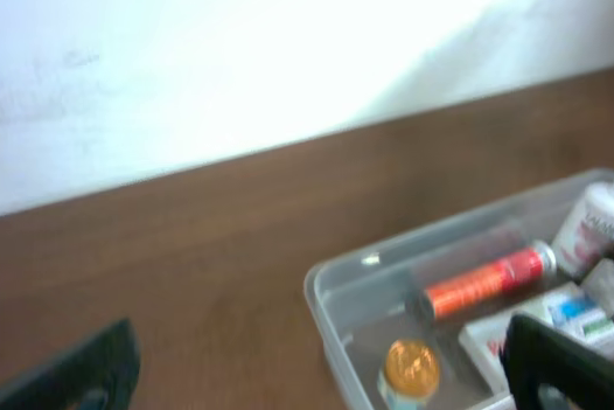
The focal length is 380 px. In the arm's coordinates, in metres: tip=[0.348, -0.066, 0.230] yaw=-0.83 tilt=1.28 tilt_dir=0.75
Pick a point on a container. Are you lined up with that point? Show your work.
Container: pixel (363, 286)
Going straight down, the gripper lands: below the picture
Gap right in the picture: about 0.027 m
Gap up in the picture: about 0.139 m
Picture right, in the arm's axes = (cos(yaw), sin(yaw)) = (cos(-0.83), sin(-0.83)) = (0.675, -0.738)
Picture up, in the arm's axes = (-sin(yaw), cos(yaw)) = (0.738, 0.675)
Move = gap right * picture right + gap up * picture up = 0.027 * (0.675, -0.738) + 0.139 * (0.738, 0.675) = (0.121, 0.074) m
Goal = tip + move = (0.348, -0.066) + (0.121, 0.074) = (0.469, 0.008) m
Length of the move = sqrt(0.121^2 + 0.074^2) = 0.142 m
Lined up (within 0.02 m)? 0.142 >= 0.02, so no
